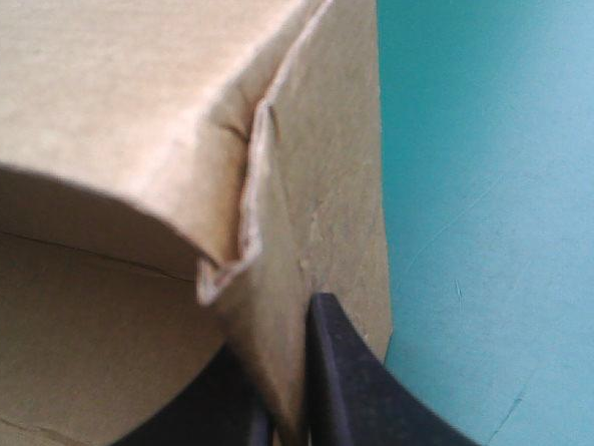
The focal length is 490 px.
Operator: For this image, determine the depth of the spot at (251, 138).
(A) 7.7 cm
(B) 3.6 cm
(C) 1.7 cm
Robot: (A)
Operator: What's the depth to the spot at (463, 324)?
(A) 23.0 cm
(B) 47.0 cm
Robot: (A)
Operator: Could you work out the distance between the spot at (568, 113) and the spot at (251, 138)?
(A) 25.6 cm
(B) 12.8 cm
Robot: (A)
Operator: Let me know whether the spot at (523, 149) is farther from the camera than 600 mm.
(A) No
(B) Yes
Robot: (A)
